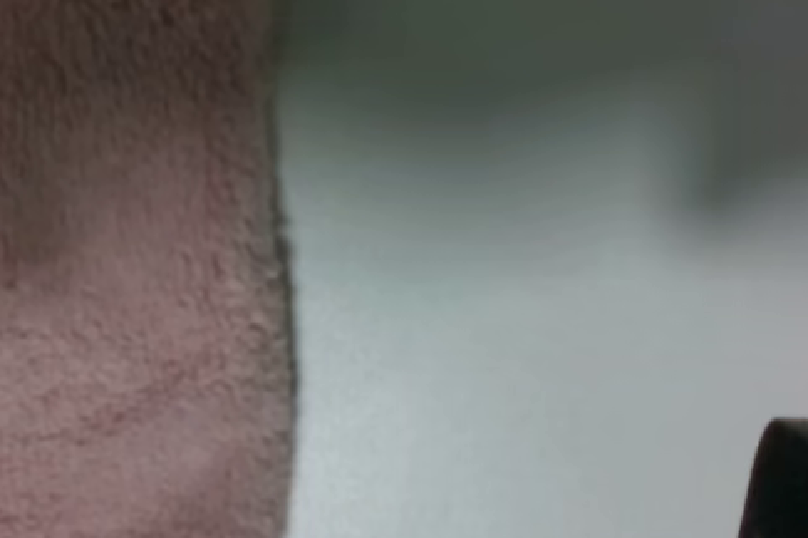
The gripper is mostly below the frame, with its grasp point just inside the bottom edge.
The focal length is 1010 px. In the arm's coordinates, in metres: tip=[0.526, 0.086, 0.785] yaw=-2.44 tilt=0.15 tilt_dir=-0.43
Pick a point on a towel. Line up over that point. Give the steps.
Towel: pixel (12, 282)
Spot straight below the gripper: (320, 363)
Gap right in the picture ≈ -0.051 m
Gap up in the picture ≈ 0.016 m
Picture right, in the arm's axes = (cos(yaw), sin(yaw)) = (cos(-2.44), sin(-2.44)) = (-0.764, -0.645)
Picture up, in the arm's axes = (-sin(yaw), cos(yaw)) = (0.645, -0.764)
Move = gap right × picture right + gap up × picture up = -0.051 × (-0.764, -0.645) + 0.016 × (0.645, -0.764) = (0.049, 0.021) m
New position = tip + move = (0.526, 0.086) + (0.049, 0.021) = (0.575, 0.107) m
Length of the move = √(0.049² + 0.021²) = 0.053 m
Already lined up (within 0.02 m)? 0.053 ≥ 0.02, so no
